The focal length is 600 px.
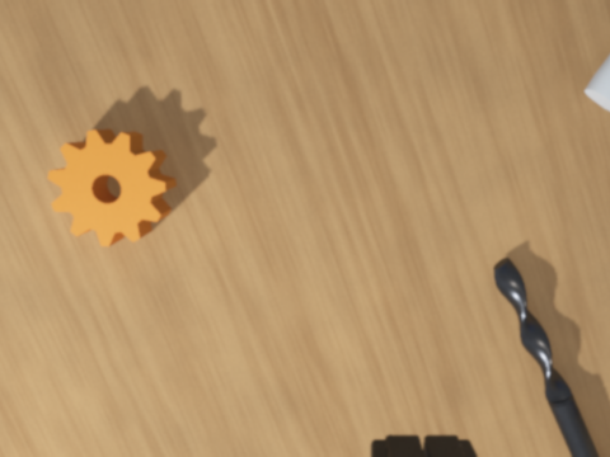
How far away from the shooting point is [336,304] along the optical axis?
0.751ft

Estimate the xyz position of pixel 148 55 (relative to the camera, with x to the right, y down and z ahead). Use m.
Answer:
(-0.055, -0.061, 0.216)

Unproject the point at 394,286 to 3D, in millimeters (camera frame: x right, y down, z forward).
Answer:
(34, 22, 226)

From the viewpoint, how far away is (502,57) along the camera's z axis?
20.8cm

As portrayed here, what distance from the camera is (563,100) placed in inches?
8.26

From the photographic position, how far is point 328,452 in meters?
0.24

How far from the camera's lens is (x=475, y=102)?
212 mm

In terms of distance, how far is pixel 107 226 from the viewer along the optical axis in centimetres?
21.4

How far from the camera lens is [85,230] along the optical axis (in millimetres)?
214

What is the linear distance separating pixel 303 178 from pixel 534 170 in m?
0.09

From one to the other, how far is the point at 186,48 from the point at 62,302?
0.11 meters

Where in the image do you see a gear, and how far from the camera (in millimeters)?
[95,192], 215 millimeters

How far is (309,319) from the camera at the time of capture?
231mm

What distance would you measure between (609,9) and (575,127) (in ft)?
0.14

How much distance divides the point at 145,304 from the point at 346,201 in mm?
86
